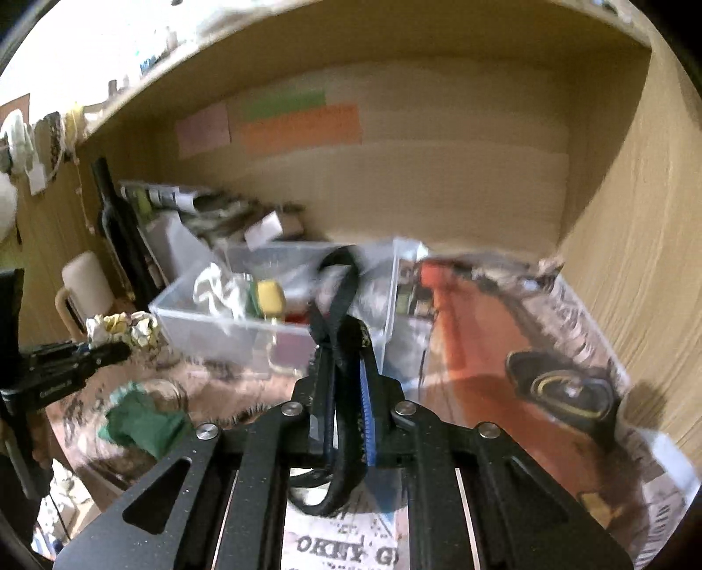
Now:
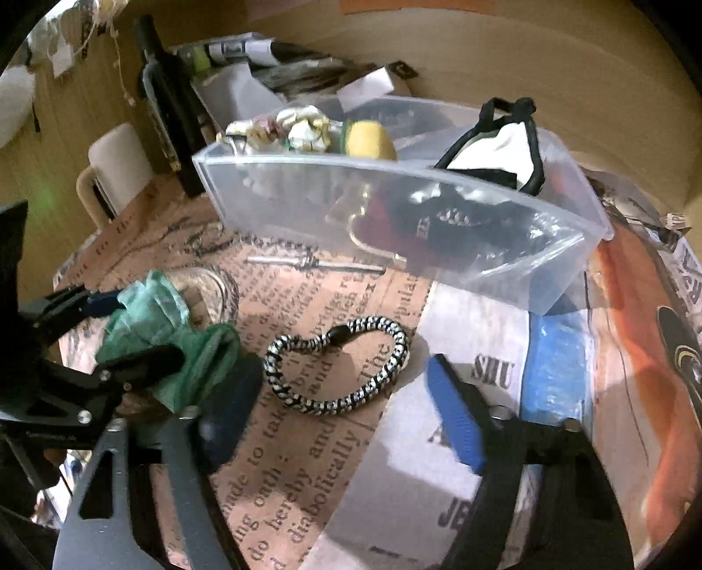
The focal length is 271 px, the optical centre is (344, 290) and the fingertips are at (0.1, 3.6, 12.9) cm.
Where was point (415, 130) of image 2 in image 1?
[300, 261]
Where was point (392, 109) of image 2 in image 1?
[283, 249]
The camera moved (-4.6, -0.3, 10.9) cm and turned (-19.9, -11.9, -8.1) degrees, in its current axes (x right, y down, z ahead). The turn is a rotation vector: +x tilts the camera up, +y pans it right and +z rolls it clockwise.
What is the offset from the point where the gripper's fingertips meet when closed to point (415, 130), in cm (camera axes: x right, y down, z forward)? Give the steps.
Same point in image 1: (300, 261)
Lens distortion: too large to triangulate
Estimated depth ≈ 24.4 cm
Right of the camera ≈ 7.5 cm
Down from the camera ≈ -17.0 cm
Offset = (right, down, depth) - fingertips = (7.5, -17.0, 24.4) - (0.1, 3.6, 12.9) = (7.4, -20.6, 11.5) cm
If I closed now, would that point be between the fingertips? no
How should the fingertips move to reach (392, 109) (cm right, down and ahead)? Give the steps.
Same point in image 1: (283, 249)
Lens distortion: too large to triangulate
Estimated depth ≈ 22.3 cm
Right of the camera ≈ 4.8 cm
Down from the camera ≈ -18.1 cm
Offset = (right, down, depth) - fingertips = (4.8, -18.1, 22.3) - (0.1, 3.6, 12.9) = (4.7, -21.7, 9.4) cm
If I closed now, would that point be between the fingertips? no
